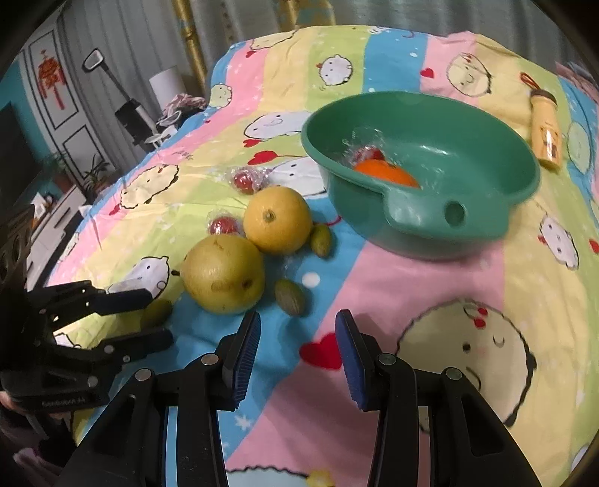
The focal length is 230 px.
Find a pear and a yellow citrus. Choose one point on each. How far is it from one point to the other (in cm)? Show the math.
Pear: pixel (223, 279), depth ≈ 12.8 cm
Yellow citrus: pixel (277, 219), depth ≈ 15.0 cm
Difference across the image ≈ 4.8 cm
Depth difference = 15.0 − 12.8 = 2.2 cm
Straight-line distance = √(difference across the image² + depth difference²) = √(4.8² + 2.2²) = 5.3 cm
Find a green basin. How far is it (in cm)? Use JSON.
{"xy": [464, 221], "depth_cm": 8.7}
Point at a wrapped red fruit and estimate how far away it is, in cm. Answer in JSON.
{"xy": [364, 152], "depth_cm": 20.3}
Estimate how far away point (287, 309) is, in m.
0.145
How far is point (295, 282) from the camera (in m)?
0.168
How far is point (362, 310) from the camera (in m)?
0.142
